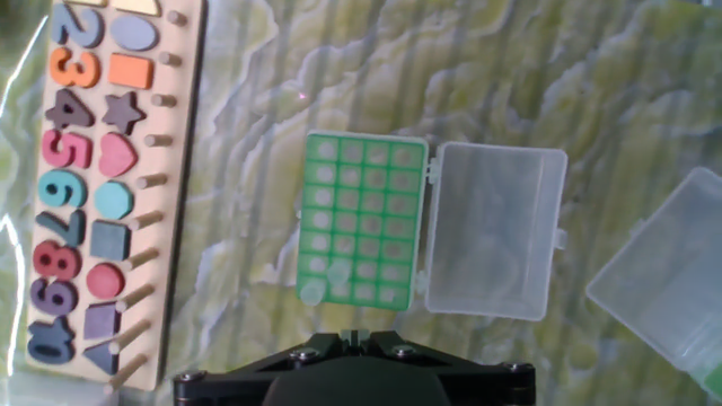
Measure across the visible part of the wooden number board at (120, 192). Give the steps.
Actual size ≈ 14.1 cm
Opposite edges: (37, 186), (179, 197)
Size in the image = sqrt((179 - 37)^2 + (197 - 186)^2) = 142 px
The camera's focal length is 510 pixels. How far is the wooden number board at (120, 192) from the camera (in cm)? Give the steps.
Depth = focal length * actual size / size in the image = 510 * 14.1 / 142 = 50.6 cm
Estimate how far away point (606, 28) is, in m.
0.45
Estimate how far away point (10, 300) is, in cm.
54.3
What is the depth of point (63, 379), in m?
0.55
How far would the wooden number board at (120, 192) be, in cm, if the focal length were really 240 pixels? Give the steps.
Depth = focal length * actual size / size in the image = 240 * 14.1 / 142 = 23.8 cm
